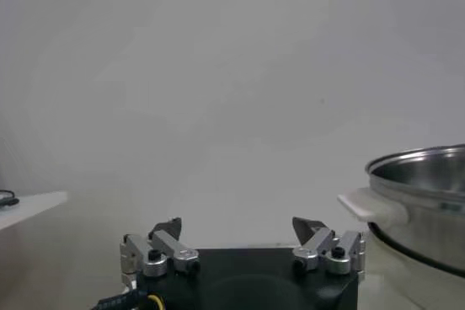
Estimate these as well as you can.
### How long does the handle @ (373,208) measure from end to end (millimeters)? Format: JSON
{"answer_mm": 75}

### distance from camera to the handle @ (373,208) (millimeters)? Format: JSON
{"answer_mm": 286}

